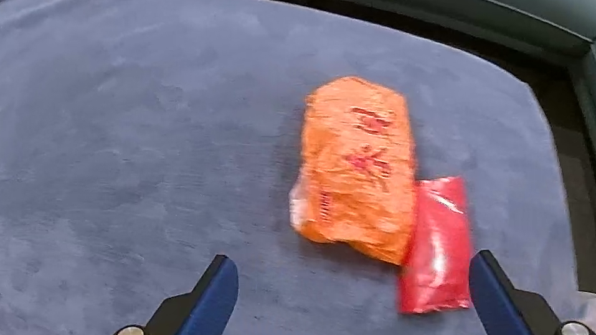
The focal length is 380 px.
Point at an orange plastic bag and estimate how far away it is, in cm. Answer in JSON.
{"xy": [354, 189], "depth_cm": 24.6}
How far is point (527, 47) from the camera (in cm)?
88.3
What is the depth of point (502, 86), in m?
0.383
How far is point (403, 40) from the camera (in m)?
0.386
